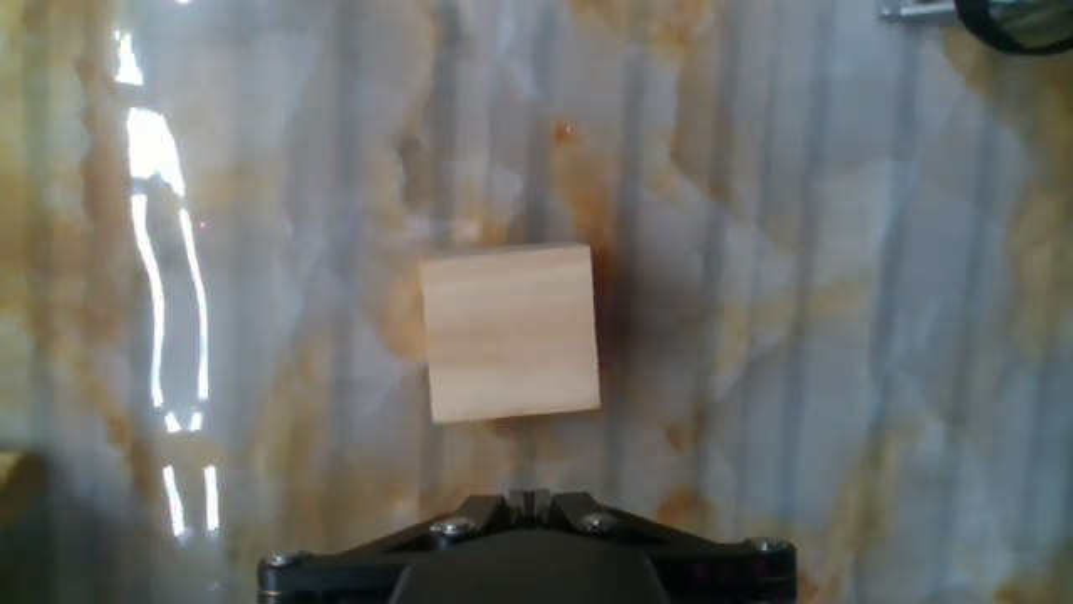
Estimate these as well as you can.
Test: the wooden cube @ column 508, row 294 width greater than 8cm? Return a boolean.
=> False
